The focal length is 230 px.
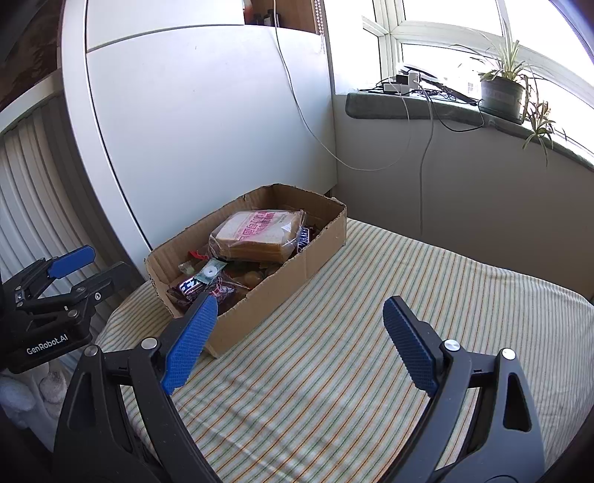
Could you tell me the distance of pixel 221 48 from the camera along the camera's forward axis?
29.4 centimetres

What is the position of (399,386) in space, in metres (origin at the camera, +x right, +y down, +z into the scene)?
(0.097, 0.145, 0.168)

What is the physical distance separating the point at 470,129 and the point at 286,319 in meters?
0.55

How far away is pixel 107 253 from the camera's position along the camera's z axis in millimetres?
348

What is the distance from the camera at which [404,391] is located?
163mm

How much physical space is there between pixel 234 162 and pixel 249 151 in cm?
4.5

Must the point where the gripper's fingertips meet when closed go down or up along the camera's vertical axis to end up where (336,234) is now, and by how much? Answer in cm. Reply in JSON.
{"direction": "up", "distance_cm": 3.6}

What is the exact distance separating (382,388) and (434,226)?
0.57 metres

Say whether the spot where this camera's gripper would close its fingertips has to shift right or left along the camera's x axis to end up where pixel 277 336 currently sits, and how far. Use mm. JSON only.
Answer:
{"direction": "left", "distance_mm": 25}

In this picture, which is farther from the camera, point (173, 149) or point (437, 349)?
point (173, 149)

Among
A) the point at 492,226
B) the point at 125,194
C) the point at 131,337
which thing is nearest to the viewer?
the point at 131,337

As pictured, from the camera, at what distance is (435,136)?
18.86 inches

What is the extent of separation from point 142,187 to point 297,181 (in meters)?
0.40

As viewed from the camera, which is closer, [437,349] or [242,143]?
[437,349]

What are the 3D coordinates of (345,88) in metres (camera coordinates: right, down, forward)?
(0.150, -0.475, 0.622)

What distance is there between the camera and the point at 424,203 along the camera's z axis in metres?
0.59

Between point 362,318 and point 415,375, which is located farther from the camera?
point 362,318

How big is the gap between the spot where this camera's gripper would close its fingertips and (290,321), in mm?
135

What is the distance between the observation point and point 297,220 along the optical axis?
303mm

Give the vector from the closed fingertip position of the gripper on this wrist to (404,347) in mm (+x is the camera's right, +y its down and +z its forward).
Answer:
(43, 10, -50)

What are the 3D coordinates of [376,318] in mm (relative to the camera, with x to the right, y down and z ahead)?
(87, 95, 235)

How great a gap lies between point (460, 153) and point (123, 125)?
707 millimetres

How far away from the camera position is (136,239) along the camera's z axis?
296mm

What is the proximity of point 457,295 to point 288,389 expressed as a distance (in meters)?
0.23

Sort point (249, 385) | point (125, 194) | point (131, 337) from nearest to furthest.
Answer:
point (249, 385)
point (131, 337)
point (125, 194)

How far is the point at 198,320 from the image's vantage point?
8.6cm

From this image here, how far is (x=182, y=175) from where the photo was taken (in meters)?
0.34
